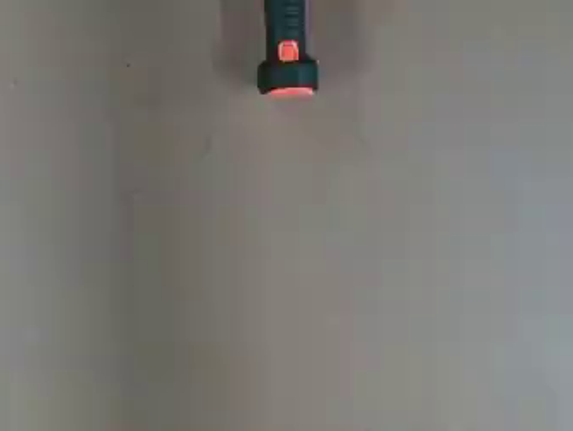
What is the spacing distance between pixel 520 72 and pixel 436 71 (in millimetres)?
72

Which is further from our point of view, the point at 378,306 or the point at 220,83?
the point at 378,306

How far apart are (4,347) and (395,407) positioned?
1.228ft

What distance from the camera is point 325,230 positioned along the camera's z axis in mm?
608

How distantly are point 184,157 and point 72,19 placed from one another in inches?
6.06

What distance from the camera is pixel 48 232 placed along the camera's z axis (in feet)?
1.937

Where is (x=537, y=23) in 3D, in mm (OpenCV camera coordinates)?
(213, -165, 588)

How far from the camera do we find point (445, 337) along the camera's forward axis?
632mm

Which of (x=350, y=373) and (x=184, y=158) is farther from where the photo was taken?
(x=350, y=373)

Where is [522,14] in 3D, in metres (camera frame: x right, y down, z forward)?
(0.200, -0.172, 0.586)

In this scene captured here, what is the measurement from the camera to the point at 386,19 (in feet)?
1.901

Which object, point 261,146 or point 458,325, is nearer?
point 261,146

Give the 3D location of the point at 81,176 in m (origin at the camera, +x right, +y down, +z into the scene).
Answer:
(-0.185, -0.036, 0.584)

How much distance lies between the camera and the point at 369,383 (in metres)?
0.635

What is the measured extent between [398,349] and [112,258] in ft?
0.912

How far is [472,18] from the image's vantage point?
584 millimetres

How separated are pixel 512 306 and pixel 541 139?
153mm

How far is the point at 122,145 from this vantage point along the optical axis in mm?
582

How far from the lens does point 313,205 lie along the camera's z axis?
0.603 m

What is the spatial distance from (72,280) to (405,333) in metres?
0.312

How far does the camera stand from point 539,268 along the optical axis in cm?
62.6
